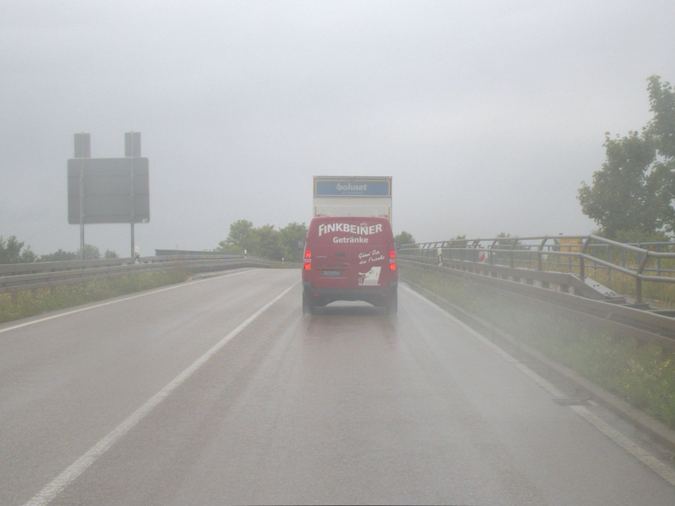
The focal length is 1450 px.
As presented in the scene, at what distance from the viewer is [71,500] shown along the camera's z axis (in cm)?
813

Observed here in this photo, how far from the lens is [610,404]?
12.8 meters

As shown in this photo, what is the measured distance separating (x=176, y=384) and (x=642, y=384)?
183 inches

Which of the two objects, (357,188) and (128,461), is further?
(357,188)

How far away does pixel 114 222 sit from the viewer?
53397 mm

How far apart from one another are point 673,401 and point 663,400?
86 millimetres

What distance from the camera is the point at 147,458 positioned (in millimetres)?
9779

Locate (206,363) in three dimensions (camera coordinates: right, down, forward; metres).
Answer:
(-1.50, 1.25, 16.51)

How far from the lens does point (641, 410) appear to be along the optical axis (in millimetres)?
12074

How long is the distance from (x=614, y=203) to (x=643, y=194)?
123 centimetres

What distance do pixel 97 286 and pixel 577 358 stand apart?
2073cm

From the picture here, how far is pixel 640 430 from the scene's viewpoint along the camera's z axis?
11109mm

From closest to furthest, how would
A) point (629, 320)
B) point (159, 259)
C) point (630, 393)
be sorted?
point (630, 393)
point (629, 320)
point (159, 259)

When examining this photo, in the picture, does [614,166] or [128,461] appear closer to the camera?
[128,461]

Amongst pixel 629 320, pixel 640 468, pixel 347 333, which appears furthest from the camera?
pixel 347 333

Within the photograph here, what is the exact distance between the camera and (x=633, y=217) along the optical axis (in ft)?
191

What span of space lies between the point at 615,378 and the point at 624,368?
0.18 m

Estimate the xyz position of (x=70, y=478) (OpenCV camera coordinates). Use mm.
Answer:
(-1636, 1376, 8876)

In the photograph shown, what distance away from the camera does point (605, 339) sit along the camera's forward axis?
687 inches

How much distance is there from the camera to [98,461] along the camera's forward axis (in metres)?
9.60

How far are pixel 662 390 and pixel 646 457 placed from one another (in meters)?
2.06

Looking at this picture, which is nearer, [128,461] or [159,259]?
[128,461]

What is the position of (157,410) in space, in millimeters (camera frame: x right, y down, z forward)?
(-1535, 1329, 12337)
